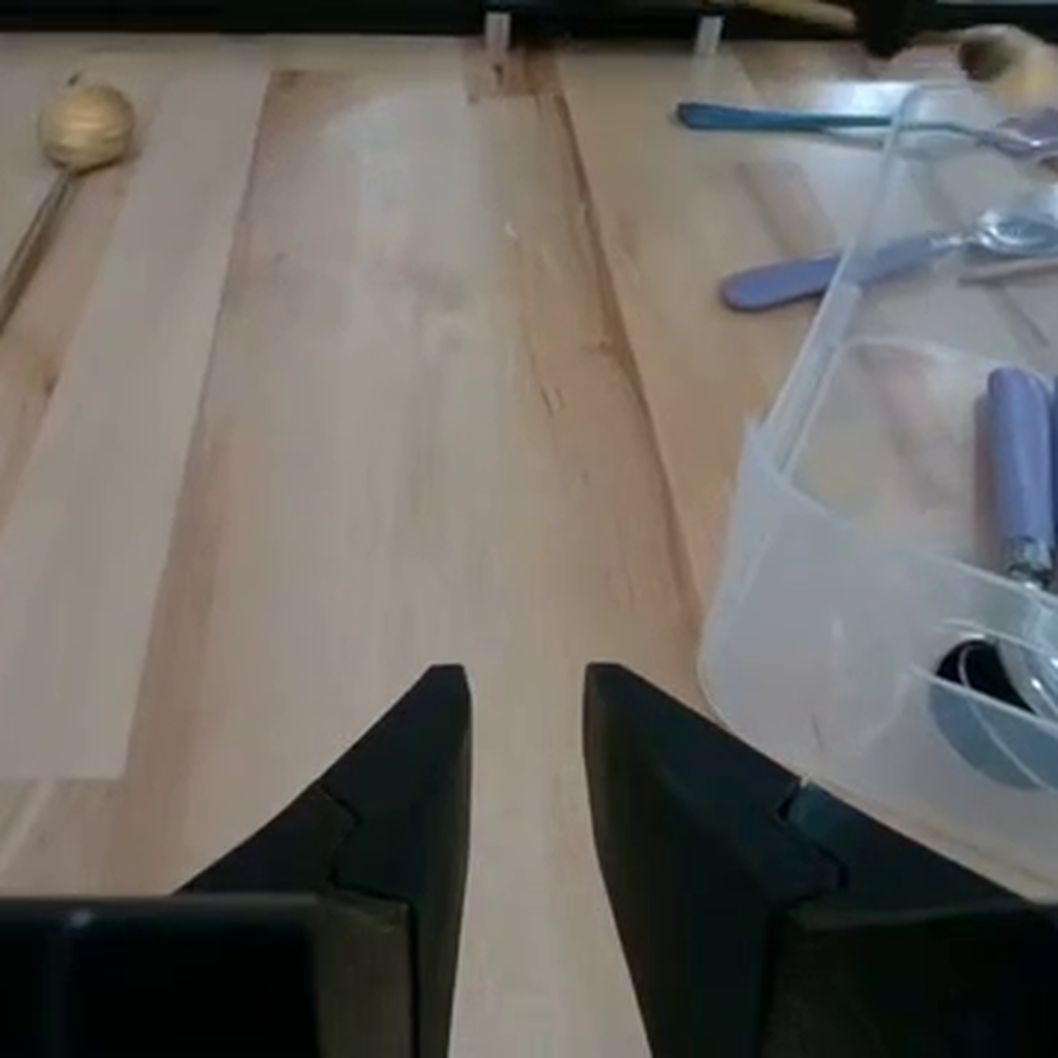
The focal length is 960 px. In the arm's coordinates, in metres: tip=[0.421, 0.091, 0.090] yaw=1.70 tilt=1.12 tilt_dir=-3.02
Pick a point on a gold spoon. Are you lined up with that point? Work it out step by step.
Gold spoon: at (86, 121)
Going straight down, the gripper lands at: (492, 996)
Error right in the picture ≈ -0.156 m
Error up in the picture ≈ 0.320 m
Picture right, in the arm's axes = (cos(yaw), sin(yaw)) = (cos(1.70), sin(1.70)) = (-0.129, 0.992)
Picture up, in the arm's axes = (-sin(yaw), cos(yaw)) = (-0.992, -0.129)
Move = error right × picture right + error up × picture up = -0.156 × (-0.129, 0.992) + 0.320 × (-0.992, -0.129) = (-0.297, -0.196) m
Target = tip + move = (0.421, 0.091) + (-0.297, -0.196) = (0.124, -0.105) m
Length of the move = √((-0.297)² + (-0.196)²) = 0.356 m
Lined up (within 0.02 m)? 0.356 ≥ 0.02, so no
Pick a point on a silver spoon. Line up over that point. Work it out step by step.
Silver spoon: at (1027, 230)
Going straight down, the gripper lands at: (492, 996)
Error right in the picture ≈ 0.218 m
Error up in the picture ≈ 0.284 m
Picture right, in the arm's axes = (cos(yaw), sin(yaw)) = (cos(1.70), sin(1.70)) = (-0.129, 0.992)
Picture up, in the arm's axes = (-sin(yaw), cos(yaw)) = (-0.992, -0.129)
Move = error right × picture right + error up × picture up = 0.218 × (-0.129, 0.992) + 0.284 × (-0.992, -0.129) = (-0.310, 0.180) m
Target = tip + move = (0.421, 0.091) + (-0.310, 0.180) = (0.111, 0.271) m
Length of the move = √((-0.310)² + 0.180²) = 0.358 m
Already lined up (within 0.02 m)? 0.358 ≥ 0.02, so no
